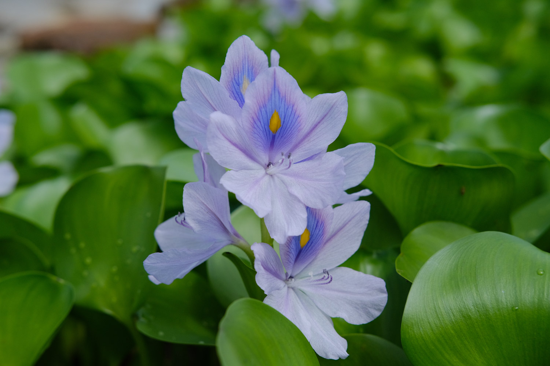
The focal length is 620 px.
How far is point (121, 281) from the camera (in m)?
0.282
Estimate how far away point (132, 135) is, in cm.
41.7
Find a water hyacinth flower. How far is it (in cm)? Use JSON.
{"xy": [281, 150], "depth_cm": 21.4}
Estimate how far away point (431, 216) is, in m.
0.282
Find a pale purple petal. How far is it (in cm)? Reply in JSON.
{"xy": [264, 108], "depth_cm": 20.5}
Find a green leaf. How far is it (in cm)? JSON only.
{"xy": [109, 237], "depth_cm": 28.7}
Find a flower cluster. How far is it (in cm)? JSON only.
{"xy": [276, 193], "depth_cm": 20.6}
